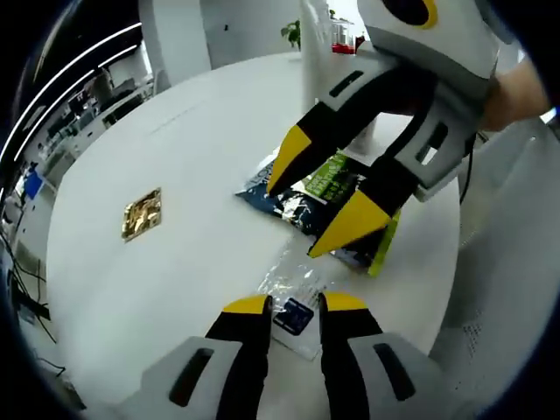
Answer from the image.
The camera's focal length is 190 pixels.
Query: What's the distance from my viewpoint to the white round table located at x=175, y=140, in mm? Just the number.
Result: 280
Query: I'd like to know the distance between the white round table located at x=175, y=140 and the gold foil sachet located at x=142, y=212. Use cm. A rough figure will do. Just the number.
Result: 16
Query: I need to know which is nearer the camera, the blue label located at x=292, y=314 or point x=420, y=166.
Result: point x=420, y=166
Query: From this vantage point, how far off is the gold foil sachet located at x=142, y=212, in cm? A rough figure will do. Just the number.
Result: 18
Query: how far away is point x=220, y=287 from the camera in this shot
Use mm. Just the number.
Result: 131
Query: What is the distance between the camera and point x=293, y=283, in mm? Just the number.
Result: 130
